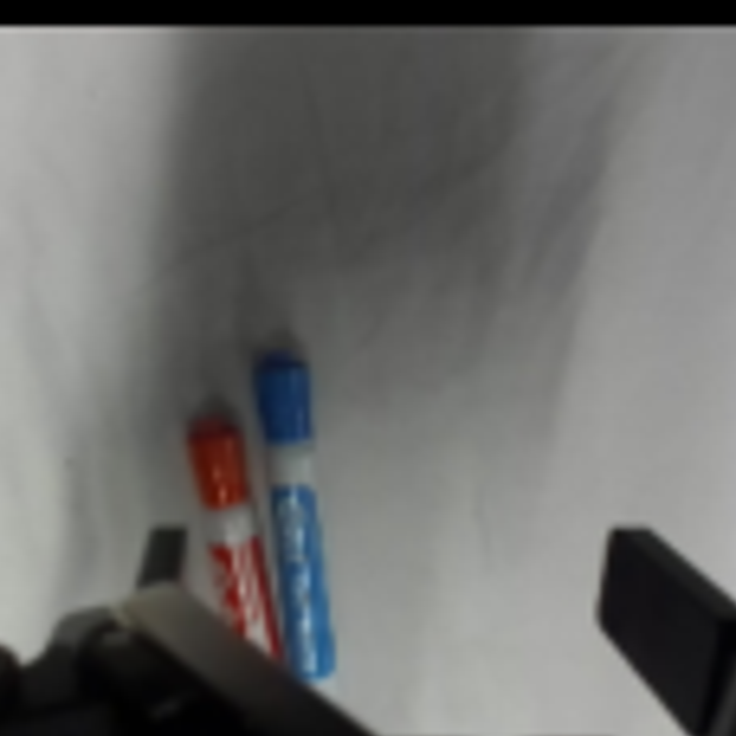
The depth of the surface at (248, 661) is 3.5 inches.
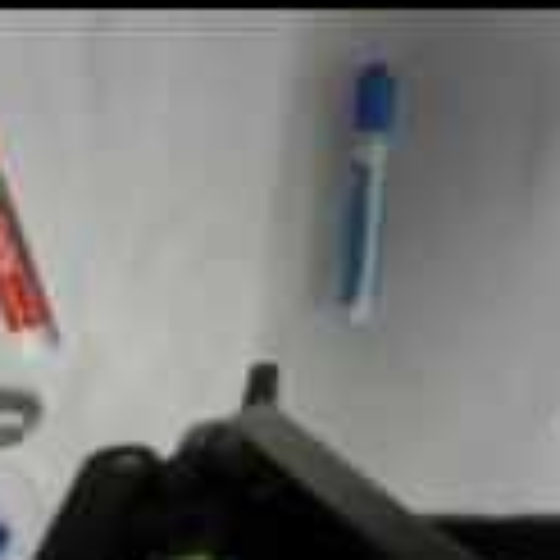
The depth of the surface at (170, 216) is 10.9 inches.
